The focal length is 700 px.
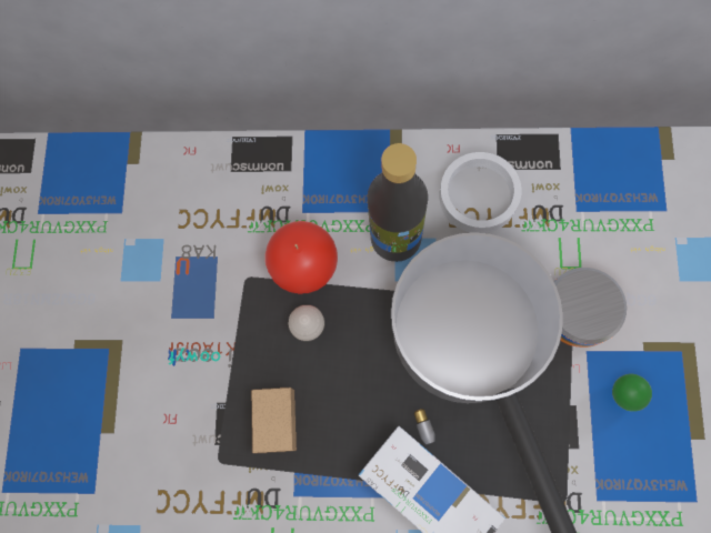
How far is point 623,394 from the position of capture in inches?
29.05

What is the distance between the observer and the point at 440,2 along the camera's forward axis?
0.973 meters

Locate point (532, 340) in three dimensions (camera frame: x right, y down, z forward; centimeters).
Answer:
(19.8, 8.2, 78.5)

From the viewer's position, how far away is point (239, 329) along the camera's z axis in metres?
0.807

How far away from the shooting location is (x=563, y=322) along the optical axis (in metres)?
0.757

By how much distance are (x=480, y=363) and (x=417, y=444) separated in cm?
13.4

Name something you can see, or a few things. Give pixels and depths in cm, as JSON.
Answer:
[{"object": "bottle", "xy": [397, 205], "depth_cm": 66.1}, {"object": "box", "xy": [427, 490], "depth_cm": 68.4}, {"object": "ball", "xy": [632, 392], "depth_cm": 73.3}, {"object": "pot", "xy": [483, 337], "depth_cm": 78.8}]

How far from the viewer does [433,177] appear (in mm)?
844

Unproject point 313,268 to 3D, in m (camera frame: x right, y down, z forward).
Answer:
(-0.044, 0.002, 0.751)

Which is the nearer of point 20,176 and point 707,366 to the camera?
point 707,366

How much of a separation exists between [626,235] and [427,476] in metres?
0.365

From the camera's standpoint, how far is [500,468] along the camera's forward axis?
2.483 ft

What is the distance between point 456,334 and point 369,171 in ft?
0.728

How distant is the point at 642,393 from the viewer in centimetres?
73.3

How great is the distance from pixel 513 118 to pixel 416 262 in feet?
2.238

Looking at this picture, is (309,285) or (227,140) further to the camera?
(227,140)

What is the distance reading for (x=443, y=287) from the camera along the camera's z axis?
805 millimetres
